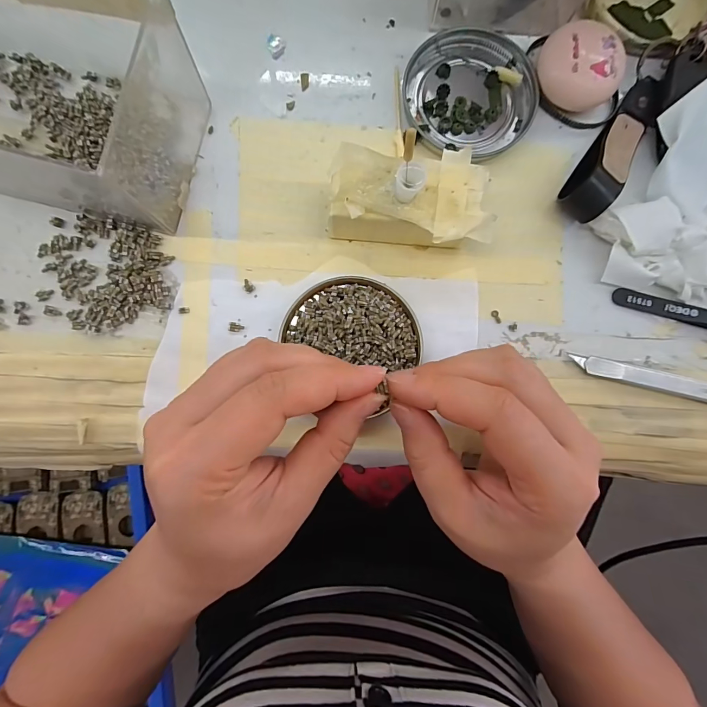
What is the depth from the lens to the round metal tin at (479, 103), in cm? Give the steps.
Opposite edges: (401, 94), (539, 94)
Actual size across the view ~ 8.3 cm
Size in the image = 539 - 401 = 138 px
Focal length ~ 380 px
Distance from the camera = focal length * actual size / size in the image = 380 * 8.3 / 138 = 22.9 cm
